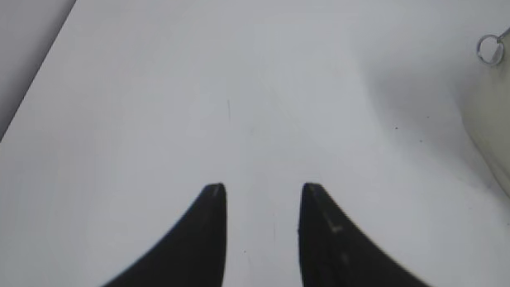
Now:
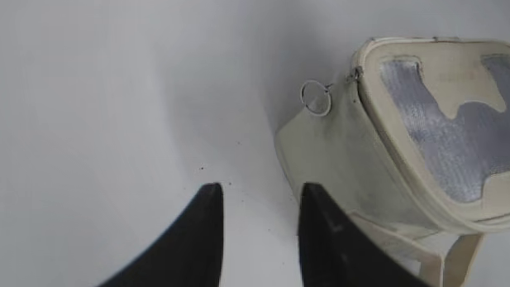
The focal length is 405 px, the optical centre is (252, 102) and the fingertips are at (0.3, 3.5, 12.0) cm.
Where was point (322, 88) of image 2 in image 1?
[495, 40]
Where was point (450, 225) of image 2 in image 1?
out of view
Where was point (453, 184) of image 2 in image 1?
out of view
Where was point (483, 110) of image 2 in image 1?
out of view
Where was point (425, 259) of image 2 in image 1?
out of view
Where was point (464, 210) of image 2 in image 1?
out of view
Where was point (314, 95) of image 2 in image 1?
[489, 49]
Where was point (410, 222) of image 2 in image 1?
out of view
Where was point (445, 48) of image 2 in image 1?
out of view
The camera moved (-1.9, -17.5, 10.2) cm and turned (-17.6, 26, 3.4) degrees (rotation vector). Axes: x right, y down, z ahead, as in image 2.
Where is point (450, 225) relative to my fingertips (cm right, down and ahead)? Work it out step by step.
Match in image 1: out of view, so can't triangulate
Estimated depth ≈ 26.4 cm
Right of the camera ≈ 12.7 cm
Down from the camera ≈ 7.9 cm
From the fingertips = (right, down, depth) − fingertips = (12.7, 7.9, 26.4) − (0.3, 3.5, 12.0) = (12.4, 4.4, 14.4) cm
Between the fingers? no
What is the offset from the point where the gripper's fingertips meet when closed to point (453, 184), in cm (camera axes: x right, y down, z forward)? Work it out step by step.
Match in image 1: out of view, so can't triangulate
Estimated depth ≈ 27.5 cm
Right of the camera ≈ 13.4 cm
Down from the camera ≈ 5.5 cm
From the fingertips = (right, down, depth) − fingertips = (13.4, 5.5, 27.5) − (0.3, 3.5, 12.0) = (13.1, 2.0, 15.5) cm
Between the fingers? no
